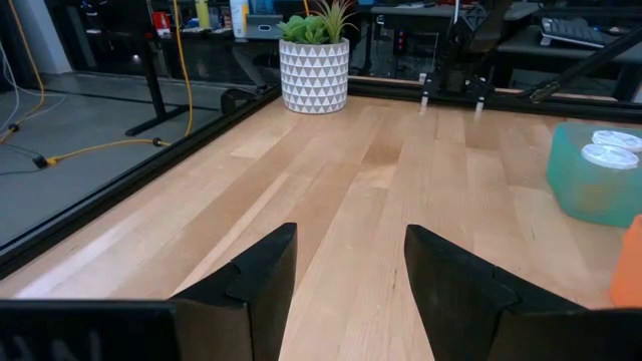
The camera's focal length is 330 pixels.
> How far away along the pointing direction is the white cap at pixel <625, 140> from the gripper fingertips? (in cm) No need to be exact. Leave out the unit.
26
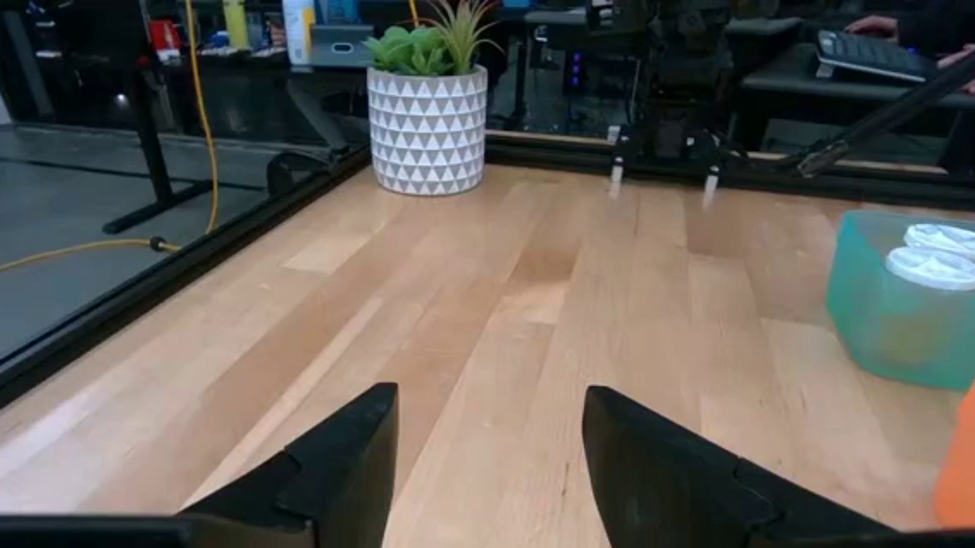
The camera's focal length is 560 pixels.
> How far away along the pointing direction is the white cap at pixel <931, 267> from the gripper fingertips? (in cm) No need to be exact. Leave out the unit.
22
